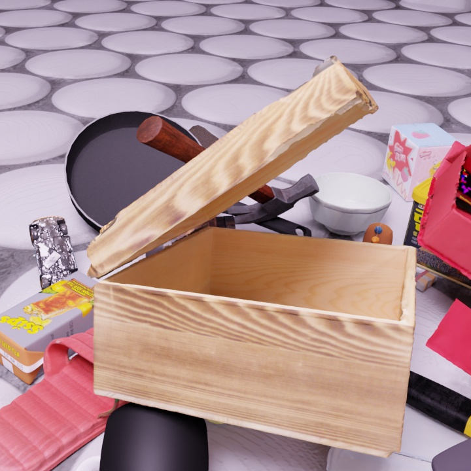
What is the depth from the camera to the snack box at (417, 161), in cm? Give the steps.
Edges: (433, 123), (388, 183)
Physical span across the view: about 12.0 cm
Span in pixels = sqrt((433 - 388)^2 + (183 - 123)^2) = 75 px
Focal length: about 600 px
Distance from the camera = focal length * physical span / span in pixels = 600 * 12.0 / 75 = 96.0 cm
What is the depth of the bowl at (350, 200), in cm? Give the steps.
Edges: (309, 200), (391, 200)
Physical span across the view: about 11.8 cm
Span in pixels = 391 - 309 = 82 px
Distance from the camera = focal length * physical span / span in pixels = 600 * 11.8 / 82 = 86.3 cm
